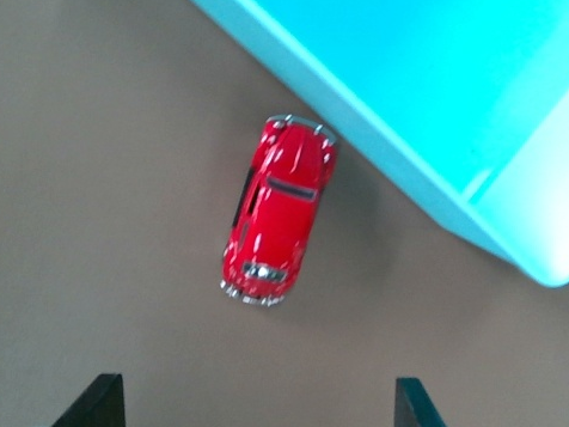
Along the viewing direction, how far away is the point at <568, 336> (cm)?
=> Somewhere near 31.6 centimetres.
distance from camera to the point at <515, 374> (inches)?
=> About 12.3 inches.
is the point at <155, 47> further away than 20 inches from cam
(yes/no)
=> No.
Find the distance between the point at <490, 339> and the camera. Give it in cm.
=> Around 30.7 centimetres.
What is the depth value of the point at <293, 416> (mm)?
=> Estimated at 296 millimetres.
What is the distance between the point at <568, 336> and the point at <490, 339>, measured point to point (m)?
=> Straight line: 0.060 metres.
